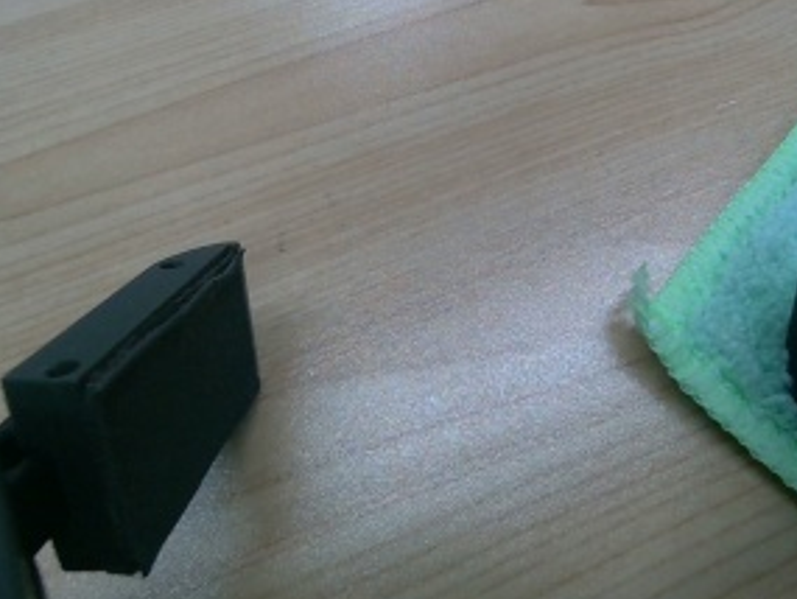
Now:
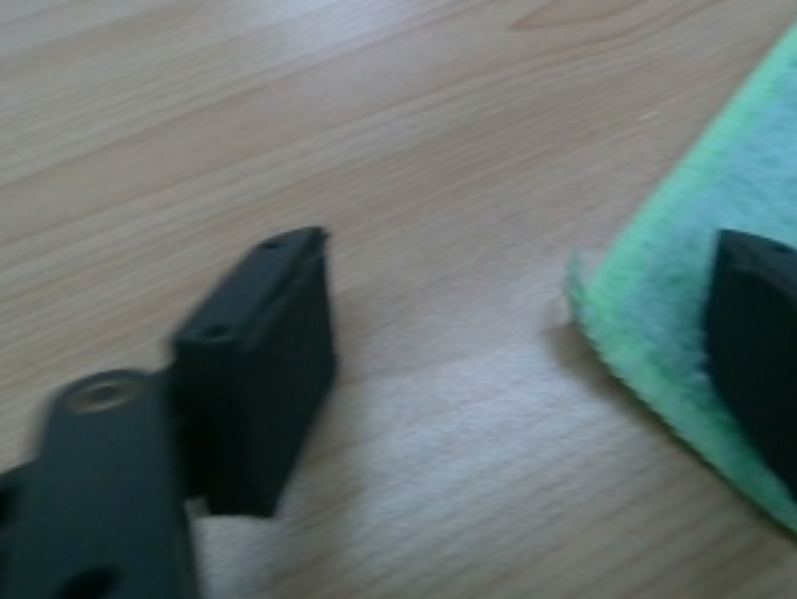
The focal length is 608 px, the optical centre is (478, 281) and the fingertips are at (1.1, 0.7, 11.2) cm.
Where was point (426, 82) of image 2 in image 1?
[492, 57]
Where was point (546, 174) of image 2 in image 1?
[618, 161]
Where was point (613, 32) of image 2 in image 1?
[695, 12]
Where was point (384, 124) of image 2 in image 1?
[447, 99]
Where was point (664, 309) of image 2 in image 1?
[742, 323]
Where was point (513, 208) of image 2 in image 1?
[581, 195]
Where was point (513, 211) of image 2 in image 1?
[580, 198]
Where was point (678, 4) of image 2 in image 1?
out of view
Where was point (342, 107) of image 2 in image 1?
[394, 82]
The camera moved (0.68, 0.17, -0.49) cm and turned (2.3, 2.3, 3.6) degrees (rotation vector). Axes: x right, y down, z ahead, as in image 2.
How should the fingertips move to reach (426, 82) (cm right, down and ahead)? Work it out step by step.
Same point in image 1: (492, 57)
Lens distortion: small
Without the rotation = (492, 57) rotated by (-2.3, -2.3, -3.6) degrees = (454, 85)
Shift in x = 454 - 426 = 28 px
Pixels from centre = 454 - 478 = -24 px
Depth = (focal length * move right - pixels from centre * move ahead) / shift = (608 * 0.68 - (-24) * (-0.49)) / 28 = (413.44 - 11.76) / 28 = 401.68 / 28 = 14.3 cm
Right of the camera = (x - centre x) * depth / focal length = (426 - 478) * 14.3 / 608 = -1.2 cm
Down from the camera = (y - centre y) * depth / focal length = (82 - 281) * 14.3 / 608 = -4.7 cm
Offset = (right, down, depth) - fingertips = (-1.2, -4.7, 14.3) - (1.1, 0.7, 11.2) = (-2.3, -5.4, 3.1) cm
Between the fingers? no
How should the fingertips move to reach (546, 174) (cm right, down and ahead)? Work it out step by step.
Same point in image 1: (618, 161)
Lens distortion: small
Without the rotation = (618, 161) rotated by (-2.3, -2.3, -3.6) degrees = (585, 179)
Shift in x = 585 - 546 = 39 px
Pixels from centre = 585 - 478 = 107 px
Depth = (focal length * move right - pixels from centre * move ahead) / shift = (608 * 0.68 - 107 * (-0.49)) / 39 = (413.44 - (-52.43)) / 39 = 465.87 / 39 = 11.9 cm
Right of the camera = (x - centre x) * depth / focal length = (546 - 478) * 11.9 / 608 = 1.3 cm
Down from the camera = (y - centre y) * depth / focal length = (174 - 281) * 11.9 / 608 = -2.1 cm
Offset = (right, down, depth) - fingertips = (1.3, -2.1, 11.9) - (1.1, 0.7, 11.2) = (0.2, -2.8, 0.7) cm
Between the fingers? no
